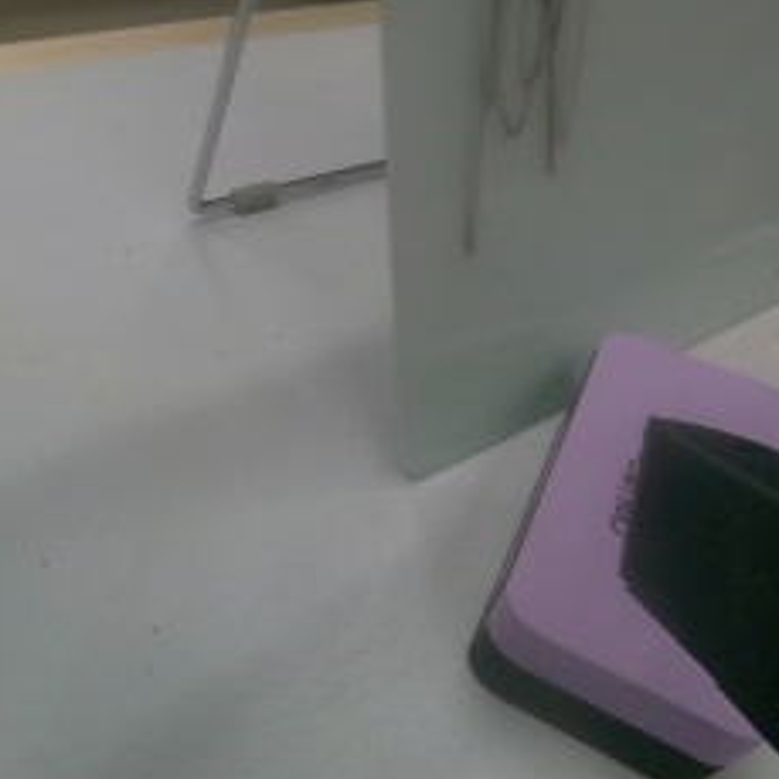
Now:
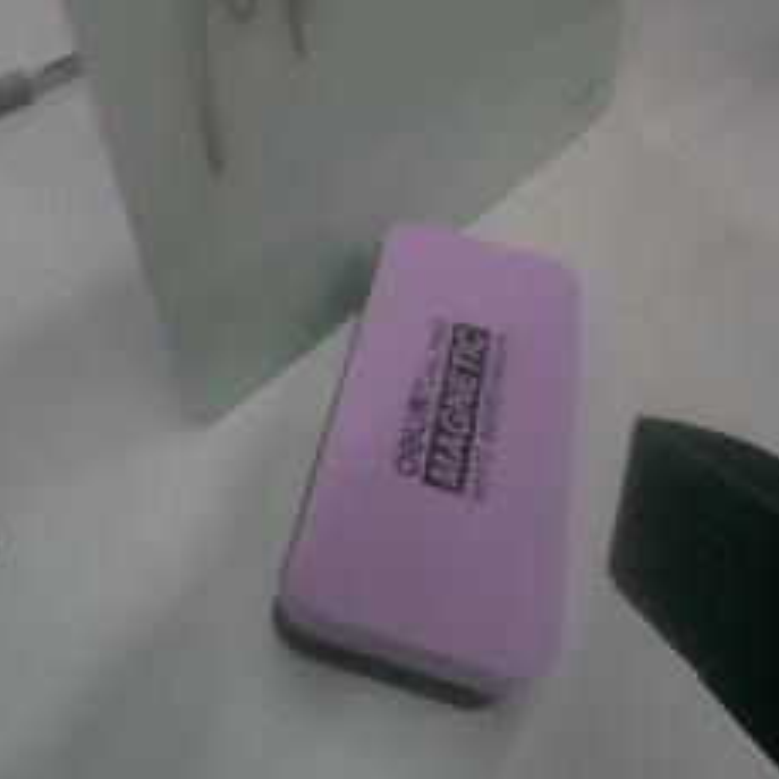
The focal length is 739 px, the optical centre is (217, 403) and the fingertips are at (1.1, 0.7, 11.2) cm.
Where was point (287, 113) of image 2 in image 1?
[533, 219]
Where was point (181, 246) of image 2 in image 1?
[428, 310]
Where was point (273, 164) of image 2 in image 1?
[514, 259]
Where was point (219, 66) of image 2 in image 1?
[486, 168]
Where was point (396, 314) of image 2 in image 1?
[610, 406]
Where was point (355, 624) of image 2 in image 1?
[568, 648]
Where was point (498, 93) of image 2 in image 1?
[715, 242]
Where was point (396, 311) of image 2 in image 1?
[610, 403]
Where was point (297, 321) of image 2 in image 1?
[508, 405]
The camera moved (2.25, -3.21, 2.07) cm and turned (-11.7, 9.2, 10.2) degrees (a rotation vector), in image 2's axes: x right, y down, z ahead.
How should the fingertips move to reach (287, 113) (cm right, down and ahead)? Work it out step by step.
Match in image 1: (533, 219)
Lens distortion: small
With the camera's turn undone = (533, 219) rotated by (11.7, -9.2, -10.2) degrees = (369, 17)
Shift in y = 17 − 113 = -96 px
Pixels from centre = 17 − 403 = -386 px
Depth = (focal length × move down − pixels from centre × move ahead) ÷ shift = (739 × (-3.21) − (-386) × 2.07) ÷ (-96) = (-2372.19 − (-799.02)) ÷ (-96) = -1573.17 ÷ (-96) = 16.4 cm
Right of the camera = (x − centre x) × depth ÷ focal length = (287 − 217) × 16.4 ÷ 739 = 1.6 cm
Down from the camera = (y − centre y) × depth ÷ focal length = (113 − 403) × 16.4 ÷ 739 = -6.4 cm
From the fingertips = (right, down, depth) − fingertips = (1.6, -6.4, 16.4) − (1.1, 0.7, 11.2) = (0.5, -7.1, 5.2) cm
Between the fingers? no
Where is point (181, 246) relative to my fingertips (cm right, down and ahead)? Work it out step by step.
Match in image 1: (428, 310)
Lens distortion: small
With the camera's turn undone = (428, 310) rotated by (11.7, -9.2, -10.2) degrees = (278, 129)
Shift in y = 129 − 246 = -117 px
Pixels from centre = 129 − 403 = -274 px
Depth = (focal length × move down − pixels from centre × move ahead) ÷ shift = (739 × (-3.21) − (-274) × 2.07) ÷ (-117) = (-2372.19 − (-567.18)) ÷ (-117) = -1805.01 ÷ (-117) = 15.4 cm
Right of the camera = (x − centre x) × depth ÷ focal length = (181 − 217) × 15.4 ÷ 739 = -0.8 cm
Down from the camera = (y − centre y) × depth ÷ focal length = (246 − 403) × 15.4 ÷ 739 = -3.3 cm
From the fingertips = (right, down, depth) − fingertips = (-0.8, -3.3, 15.4) − (1.1, 0.7, 11.2) = (-1.9, -4.0, 4.2) cm
Between the fingers? no
